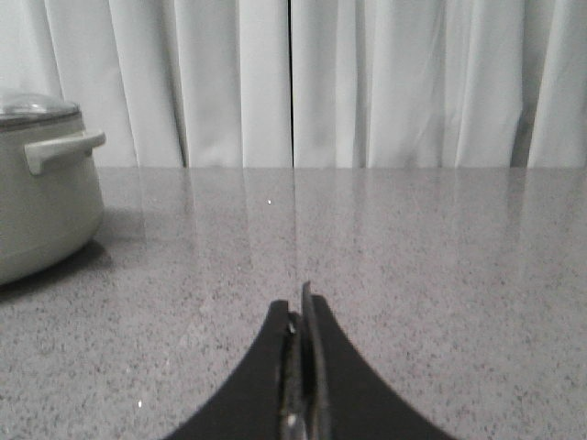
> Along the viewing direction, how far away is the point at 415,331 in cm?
31.0 cm.
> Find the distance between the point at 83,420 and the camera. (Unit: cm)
24.3 cm.
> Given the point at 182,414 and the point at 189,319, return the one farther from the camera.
The point at 189,319.
